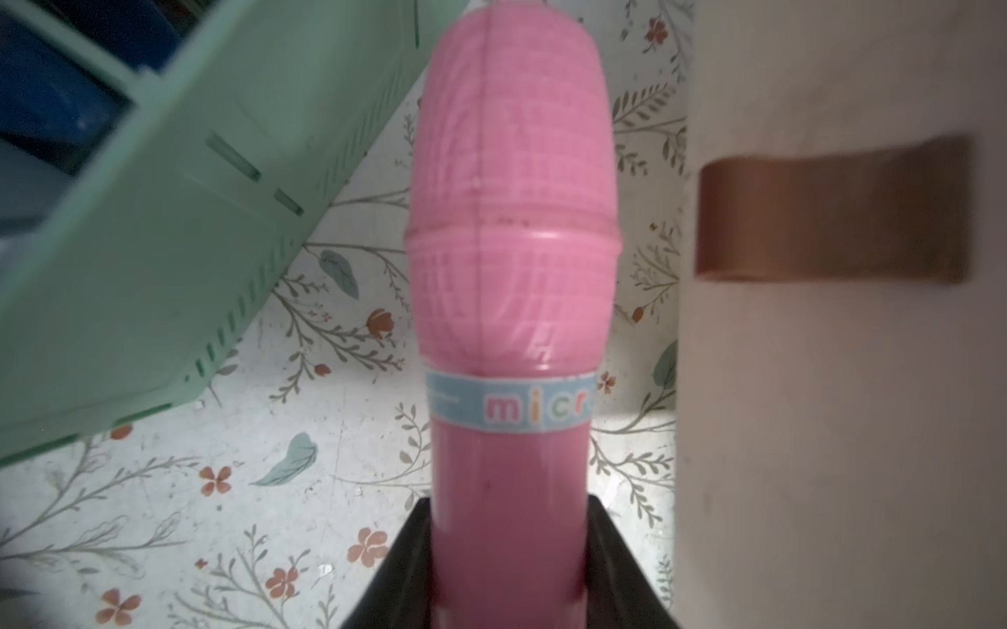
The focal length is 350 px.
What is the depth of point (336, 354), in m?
0.155
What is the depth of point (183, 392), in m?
0.130
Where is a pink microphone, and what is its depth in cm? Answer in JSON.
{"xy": [512, 237], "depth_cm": 5.7}
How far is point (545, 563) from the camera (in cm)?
6.5
